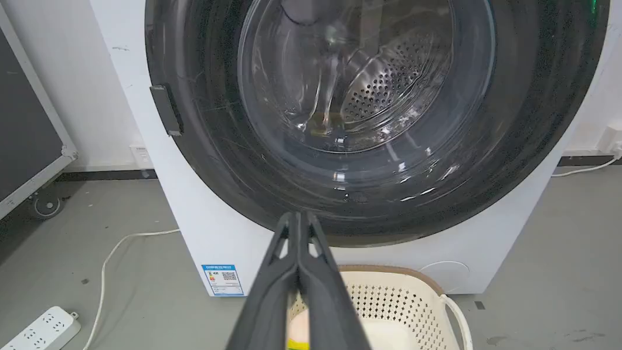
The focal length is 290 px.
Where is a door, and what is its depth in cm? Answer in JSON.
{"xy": [519, 117], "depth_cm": 32.7}
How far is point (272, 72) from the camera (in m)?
0.369
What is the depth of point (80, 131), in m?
1.011
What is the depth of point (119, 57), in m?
0.335
